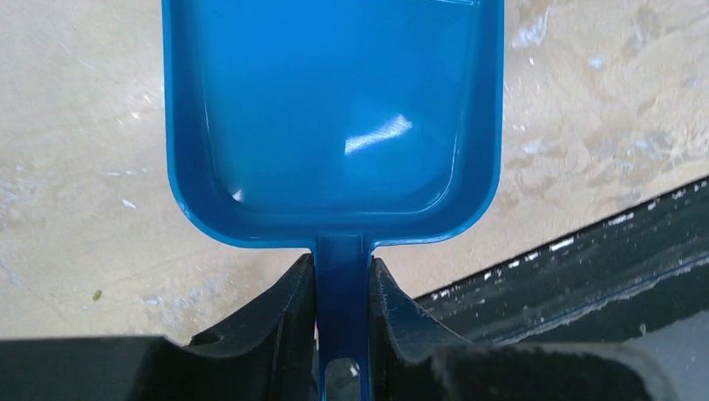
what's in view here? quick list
A blue dustpan-like tray with a handle, black gripper fingers, a speckled beige surface and a dark strip along its edge.

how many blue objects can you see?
Just one

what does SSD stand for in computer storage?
Solid-state drive

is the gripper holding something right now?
Yes, its fingers are closed on a handle.

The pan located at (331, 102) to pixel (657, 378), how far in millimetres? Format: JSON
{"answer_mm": 132}

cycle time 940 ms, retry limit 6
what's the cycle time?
940 ms

